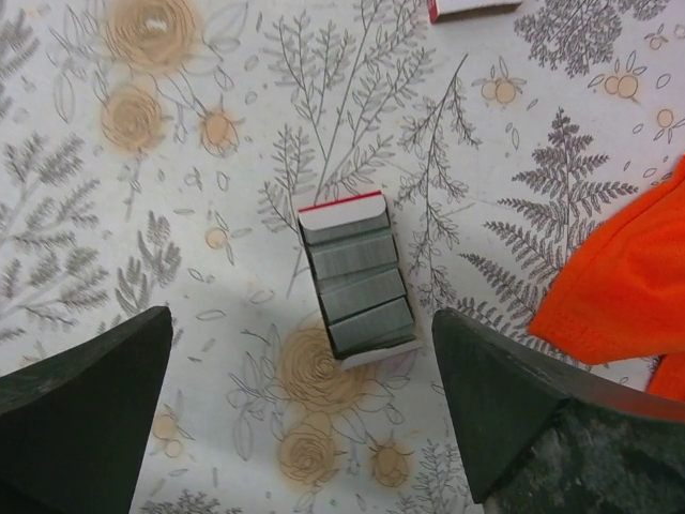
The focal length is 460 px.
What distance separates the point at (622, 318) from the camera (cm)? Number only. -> 21.5
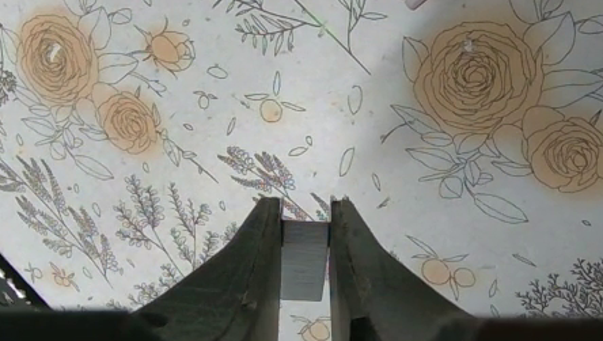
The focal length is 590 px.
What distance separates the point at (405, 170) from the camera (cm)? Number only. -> 21.9
